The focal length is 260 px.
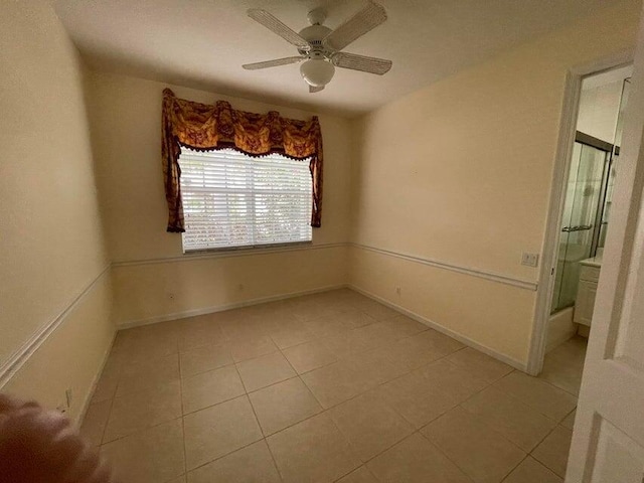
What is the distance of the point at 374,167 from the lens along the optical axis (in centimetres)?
348

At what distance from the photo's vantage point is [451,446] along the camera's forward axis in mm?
1464

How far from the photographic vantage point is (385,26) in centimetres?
175

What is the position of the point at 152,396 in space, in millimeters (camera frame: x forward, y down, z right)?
(1802, 1077, -1175)

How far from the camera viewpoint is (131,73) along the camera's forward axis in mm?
2469

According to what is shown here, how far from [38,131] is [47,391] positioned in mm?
1314

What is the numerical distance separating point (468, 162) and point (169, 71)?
114 inches

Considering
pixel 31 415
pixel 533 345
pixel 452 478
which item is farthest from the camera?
pixel 533 345

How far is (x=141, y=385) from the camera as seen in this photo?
1.91 meters

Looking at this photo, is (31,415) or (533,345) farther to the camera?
(533,345)

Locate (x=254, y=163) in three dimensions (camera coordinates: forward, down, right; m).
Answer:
(3.21, -0.96, -0.84)

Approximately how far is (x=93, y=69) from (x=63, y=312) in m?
2.26

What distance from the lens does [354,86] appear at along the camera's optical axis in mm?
2674

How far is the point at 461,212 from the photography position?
2.47 metres

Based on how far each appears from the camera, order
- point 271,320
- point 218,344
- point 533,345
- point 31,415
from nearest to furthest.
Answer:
point 31,415 < point 533,345 < point 218,344 < point 271,320

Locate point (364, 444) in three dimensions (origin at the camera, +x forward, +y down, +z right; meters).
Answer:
(1.47, 1.15, 0.24)

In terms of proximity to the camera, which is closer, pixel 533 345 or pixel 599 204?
pixel 533 345

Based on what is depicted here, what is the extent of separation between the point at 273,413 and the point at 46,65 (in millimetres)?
2473

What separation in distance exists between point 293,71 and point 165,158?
1551mm

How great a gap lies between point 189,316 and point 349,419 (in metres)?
2.26

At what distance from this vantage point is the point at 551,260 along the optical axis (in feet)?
6.41

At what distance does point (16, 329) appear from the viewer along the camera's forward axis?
106 centimetres

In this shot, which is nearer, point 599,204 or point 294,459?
point 294,459
